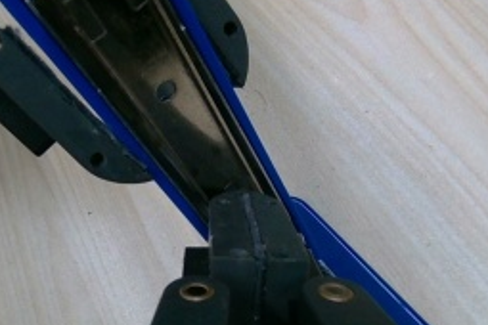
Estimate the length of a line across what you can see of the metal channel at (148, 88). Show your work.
True size ≈ 1.9 cm
Edge pixels: (119, 113), (195, 51)
Apparent size = sqrt((195 - 119)^2 + (113 - 51)^2) = 98 px
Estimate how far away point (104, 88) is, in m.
0.079
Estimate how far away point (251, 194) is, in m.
0.096
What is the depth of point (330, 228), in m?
0.154
